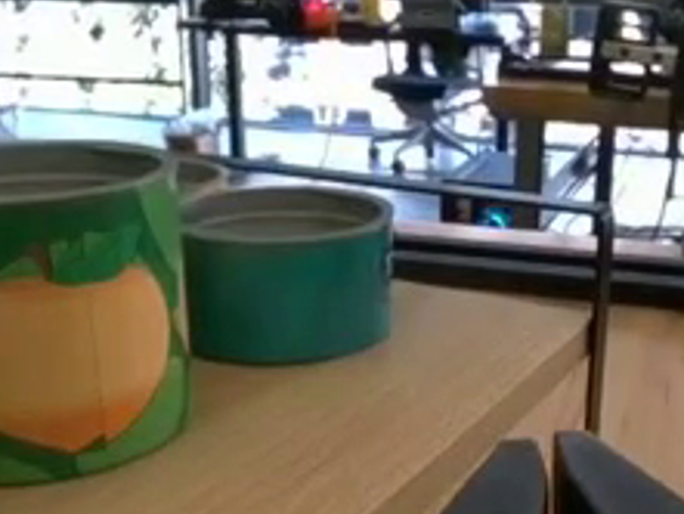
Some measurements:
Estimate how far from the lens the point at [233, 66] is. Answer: Maybe 169.8 in.
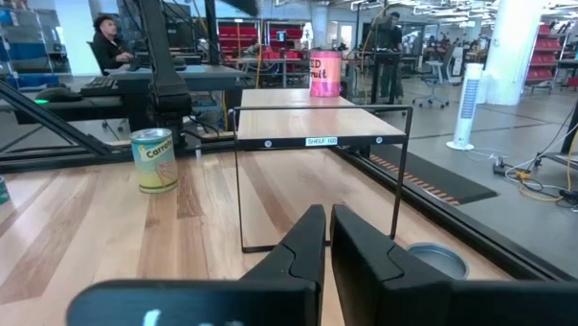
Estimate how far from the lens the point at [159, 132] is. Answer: Maybe 21.6 in.
